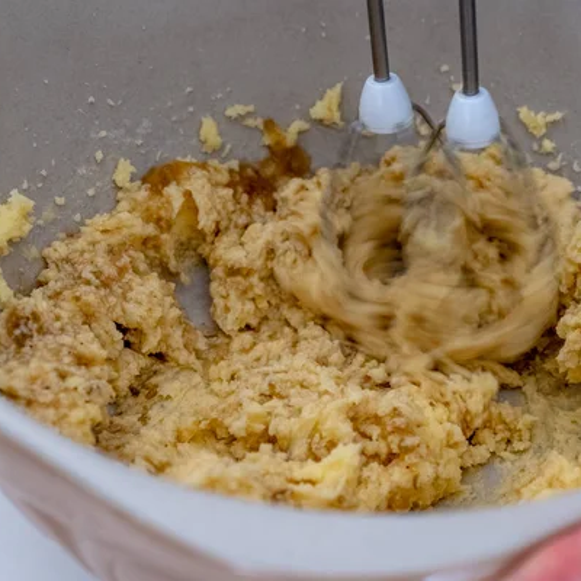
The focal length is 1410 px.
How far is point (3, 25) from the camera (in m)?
0.36
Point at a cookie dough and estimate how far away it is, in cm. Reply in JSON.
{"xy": [323, 350], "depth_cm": 38.9}
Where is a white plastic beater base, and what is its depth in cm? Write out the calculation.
Location: (472, 121)
Opposite edges: (469, 148), (480, 87)
Span in the image = √((480 − 469)² + (148 − 87)²) = 62 px
Actual span ≈ 1.5 cm
Distance = focal length × actual span / span in the image = 1410 × 1.5 / 62 = 34.1 cm
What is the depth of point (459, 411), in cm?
37.1
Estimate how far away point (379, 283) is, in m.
0.39
